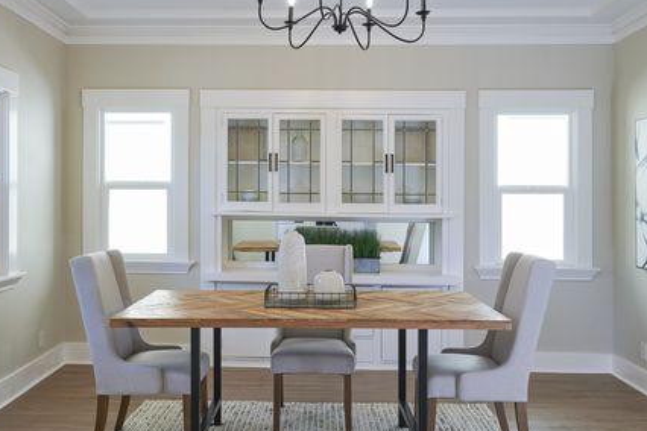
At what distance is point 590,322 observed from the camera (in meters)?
4.84

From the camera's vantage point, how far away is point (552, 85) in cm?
478

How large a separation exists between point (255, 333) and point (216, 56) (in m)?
2.14

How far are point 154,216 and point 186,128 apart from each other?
0.73 meters

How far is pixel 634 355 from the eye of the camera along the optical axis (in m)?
4.53

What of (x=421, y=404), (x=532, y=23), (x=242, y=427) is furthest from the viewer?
(x=532, y=23)

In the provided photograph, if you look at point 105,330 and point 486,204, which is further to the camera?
point 486,204

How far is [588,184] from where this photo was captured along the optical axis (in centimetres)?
477

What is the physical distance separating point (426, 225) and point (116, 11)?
112 inches

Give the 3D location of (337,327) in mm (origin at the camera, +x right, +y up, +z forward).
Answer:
(64, -497, 2835)

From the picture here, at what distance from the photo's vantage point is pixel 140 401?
158 inches

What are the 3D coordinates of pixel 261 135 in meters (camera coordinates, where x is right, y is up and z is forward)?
(-0.47, 0.61, 4.81)

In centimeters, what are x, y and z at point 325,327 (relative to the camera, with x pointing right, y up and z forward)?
(1, -50, 284)

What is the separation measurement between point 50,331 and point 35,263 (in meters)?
0.59

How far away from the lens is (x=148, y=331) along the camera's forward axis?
496cm

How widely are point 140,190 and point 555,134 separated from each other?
3.23 m

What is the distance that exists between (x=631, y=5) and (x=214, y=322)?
348 cm

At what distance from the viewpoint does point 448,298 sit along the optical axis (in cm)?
350

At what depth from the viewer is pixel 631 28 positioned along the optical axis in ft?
14.7

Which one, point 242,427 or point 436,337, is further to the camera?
point 436,337

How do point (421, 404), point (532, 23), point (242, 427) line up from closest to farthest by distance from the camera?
point (421, 404) < point (242, 427) < point (532, 23)

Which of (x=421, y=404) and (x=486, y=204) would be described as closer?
(x=421, y=404)

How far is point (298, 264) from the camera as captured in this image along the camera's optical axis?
3.35m
